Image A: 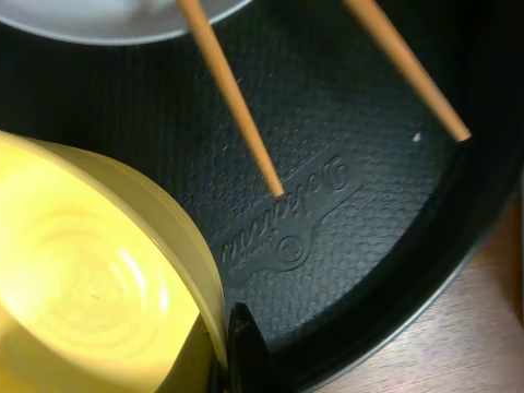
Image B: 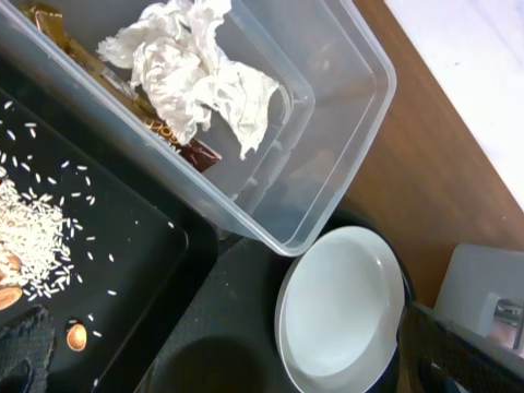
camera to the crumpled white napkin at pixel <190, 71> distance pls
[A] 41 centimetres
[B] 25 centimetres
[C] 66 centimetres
[B] 25 centimetres

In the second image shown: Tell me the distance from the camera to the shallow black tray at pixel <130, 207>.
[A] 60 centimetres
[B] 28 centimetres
[B] 28 centimetres

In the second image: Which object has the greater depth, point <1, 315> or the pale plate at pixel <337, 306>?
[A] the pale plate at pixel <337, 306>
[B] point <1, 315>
[A] the pale plate at pixel <337, 306>

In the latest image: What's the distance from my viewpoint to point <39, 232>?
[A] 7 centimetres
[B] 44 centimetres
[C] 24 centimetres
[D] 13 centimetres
[C] 24 centimetres

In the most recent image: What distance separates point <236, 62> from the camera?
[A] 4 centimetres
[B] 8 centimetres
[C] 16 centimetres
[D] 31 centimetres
[D] 31 centimetres

